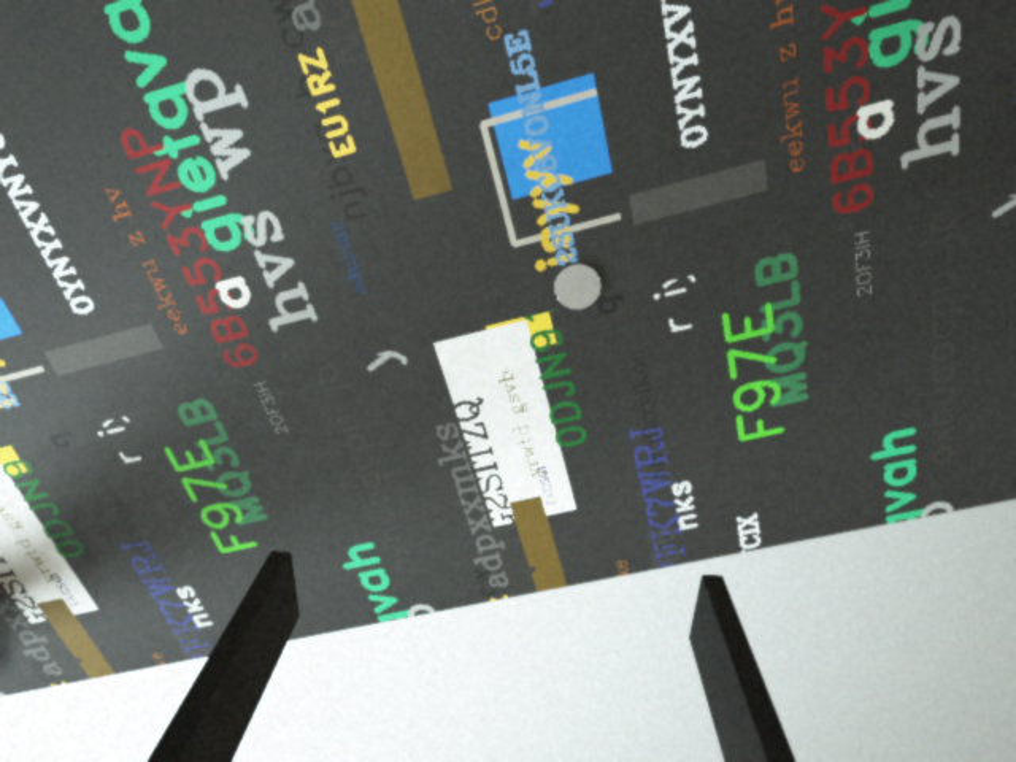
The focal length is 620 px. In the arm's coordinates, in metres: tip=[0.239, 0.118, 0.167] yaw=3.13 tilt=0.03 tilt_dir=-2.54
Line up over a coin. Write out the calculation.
Coin: at (577, 286)
Going straight down, the gripper lands at: (505, 383)
Offset right in the image ≈ 0.028 m
Offset up in the image ≈ 0.046 m
Image right, in the arm's axes = (cos(yaw), sin(yaw)) = (cos(3.13), sin(3.13)) = (-1.000, 0.012)
Image up, in the arm's axes = (-sin(yaw), cos(yaw)) = (-0.012, -1.000)
Move = offset right × image right + offset up × image up = 0.028 × (-1.000, 0.012) + 0.046 × (-0.012, -1.000) = (-0.029, -0.046) m
New position = tip + move = (0.239, 0.118) + (-0.029, -0.046) = (0.210, 0.072) m
Length of the move = √((-0.029)² + (-0.046)²) = 0.054 m
Already lined up (within 0.02 m)? 0.054 ≥ 0.02, so no
